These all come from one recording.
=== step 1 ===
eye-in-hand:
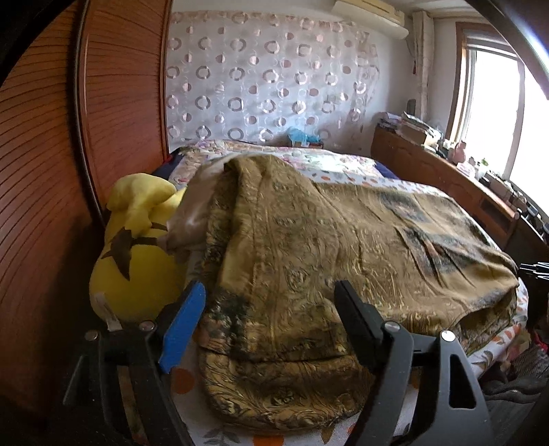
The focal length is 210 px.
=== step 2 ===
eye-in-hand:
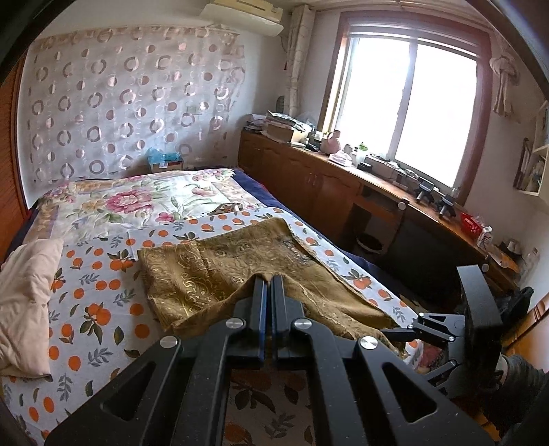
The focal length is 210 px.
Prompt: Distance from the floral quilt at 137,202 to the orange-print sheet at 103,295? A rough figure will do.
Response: The distance is about 86cm.

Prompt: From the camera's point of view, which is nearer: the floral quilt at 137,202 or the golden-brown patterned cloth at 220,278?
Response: The golden-brown patterned cloth is closer to the camera.

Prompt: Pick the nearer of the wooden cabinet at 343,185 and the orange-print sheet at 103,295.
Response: Looks like the orange-print sheet.

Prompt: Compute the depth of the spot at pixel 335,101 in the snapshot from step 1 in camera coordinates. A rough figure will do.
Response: I'd estimate 180cm.

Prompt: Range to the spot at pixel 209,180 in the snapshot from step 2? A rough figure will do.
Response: Looks like 133cm.

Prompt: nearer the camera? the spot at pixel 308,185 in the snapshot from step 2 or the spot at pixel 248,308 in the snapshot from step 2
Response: The spot at pixel 248,308 in the snapshot from step 2 sits closer.

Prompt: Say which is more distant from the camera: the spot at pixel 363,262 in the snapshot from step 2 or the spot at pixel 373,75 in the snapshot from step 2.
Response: The spot at pixel 373,75 in the snapshot from step 2 lies farther out.

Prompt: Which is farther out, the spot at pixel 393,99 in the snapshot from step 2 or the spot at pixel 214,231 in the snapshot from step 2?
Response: The spot at pixel 393,99 in the snapshot from step 2 lies farther out.

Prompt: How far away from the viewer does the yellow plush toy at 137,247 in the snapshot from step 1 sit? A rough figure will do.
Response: Roughly 32cm.

